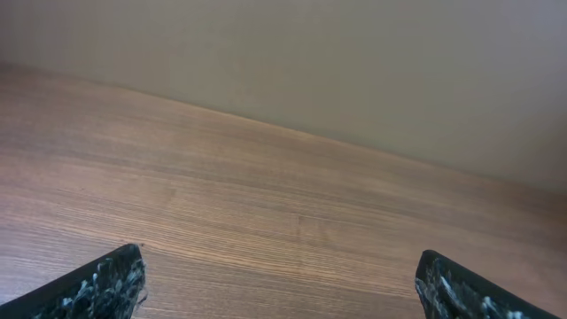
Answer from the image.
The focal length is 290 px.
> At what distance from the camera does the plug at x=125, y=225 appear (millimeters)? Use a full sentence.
I can't find the plug in this picture.
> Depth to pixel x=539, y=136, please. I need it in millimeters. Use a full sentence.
By my estimate, pixel x=539, y=136 is 648 mm from the camera.
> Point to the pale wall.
x=355, y=62
